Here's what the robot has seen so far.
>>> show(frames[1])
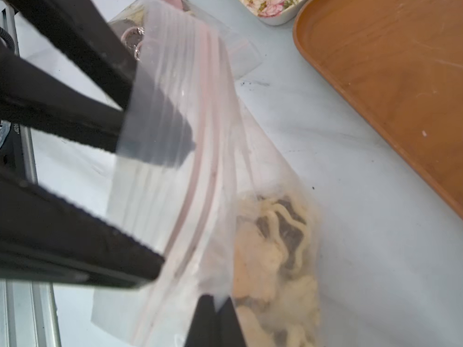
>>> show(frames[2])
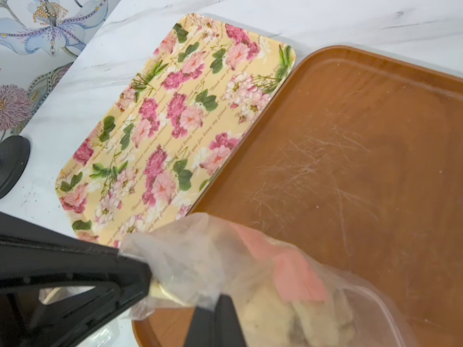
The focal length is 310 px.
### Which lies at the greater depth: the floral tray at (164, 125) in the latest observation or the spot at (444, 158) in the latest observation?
The floral tray at (164, 125) in the latest observation, it's more distant.

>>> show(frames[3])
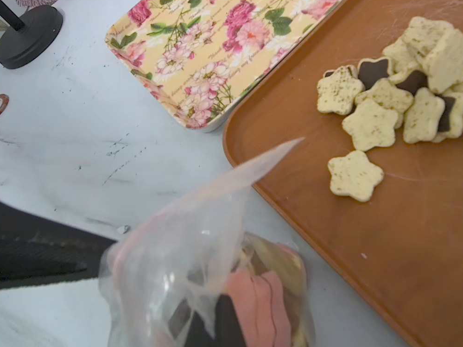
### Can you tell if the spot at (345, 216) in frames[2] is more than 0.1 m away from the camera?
Yes.

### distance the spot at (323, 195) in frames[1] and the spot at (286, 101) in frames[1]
Just about 0.073 m.

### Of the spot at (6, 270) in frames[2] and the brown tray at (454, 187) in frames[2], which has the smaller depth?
Going with the spot at (6, 270) in frames[2].

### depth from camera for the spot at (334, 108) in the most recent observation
That's 0.209 m.

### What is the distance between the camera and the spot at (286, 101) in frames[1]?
Estimated at 0.231 m.

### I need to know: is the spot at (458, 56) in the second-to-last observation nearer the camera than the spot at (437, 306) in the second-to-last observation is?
No.

